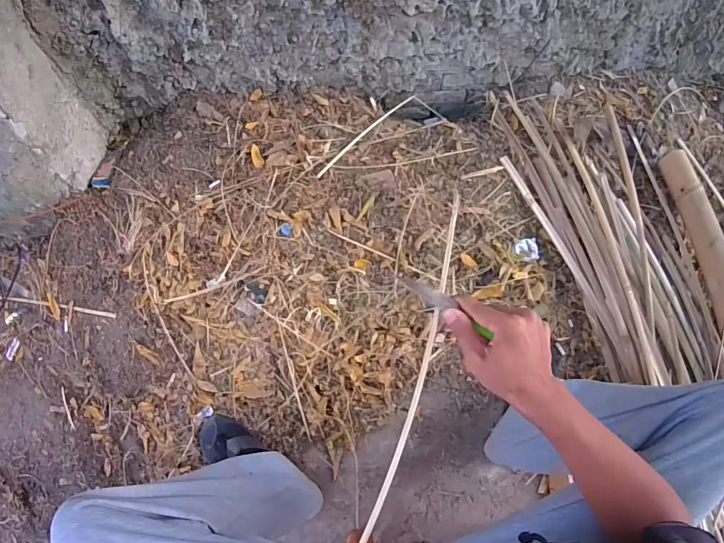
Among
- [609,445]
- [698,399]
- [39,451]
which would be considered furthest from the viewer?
[39,451]

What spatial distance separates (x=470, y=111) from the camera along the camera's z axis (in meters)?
1.069

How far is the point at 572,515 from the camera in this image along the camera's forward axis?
0.401 m

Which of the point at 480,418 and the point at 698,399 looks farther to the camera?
the point at 480,418

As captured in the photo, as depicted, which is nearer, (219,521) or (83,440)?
(219,521)

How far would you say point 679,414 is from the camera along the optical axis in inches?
17.35

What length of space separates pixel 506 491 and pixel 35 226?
115.6 cm

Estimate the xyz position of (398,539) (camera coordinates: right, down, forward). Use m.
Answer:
(0.073, 0.492, 0.714)

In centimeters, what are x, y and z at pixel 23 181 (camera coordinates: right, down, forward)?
(-67.8, -16.8, 70.1)

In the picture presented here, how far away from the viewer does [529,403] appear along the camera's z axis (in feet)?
1.325

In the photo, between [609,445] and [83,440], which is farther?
[83,440]

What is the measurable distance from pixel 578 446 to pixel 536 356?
4.01 inches

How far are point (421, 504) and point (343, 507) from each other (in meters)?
0.142

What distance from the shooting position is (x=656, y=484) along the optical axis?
0.328 metres

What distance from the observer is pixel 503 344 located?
1.361 feet

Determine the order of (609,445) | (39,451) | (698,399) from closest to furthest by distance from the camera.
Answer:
(609,445)
(698,399)
(39,451)

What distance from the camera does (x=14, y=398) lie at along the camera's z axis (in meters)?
0.799

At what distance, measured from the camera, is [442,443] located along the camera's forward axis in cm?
77.7

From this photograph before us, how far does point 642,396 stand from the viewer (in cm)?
53.0

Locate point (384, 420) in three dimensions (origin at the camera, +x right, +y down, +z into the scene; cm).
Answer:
(4.3, 27.6, 80.1)

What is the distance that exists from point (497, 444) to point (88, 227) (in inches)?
36.79

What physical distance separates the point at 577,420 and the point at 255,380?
0.600 meters

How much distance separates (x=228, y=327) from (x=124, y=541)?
0.527 m
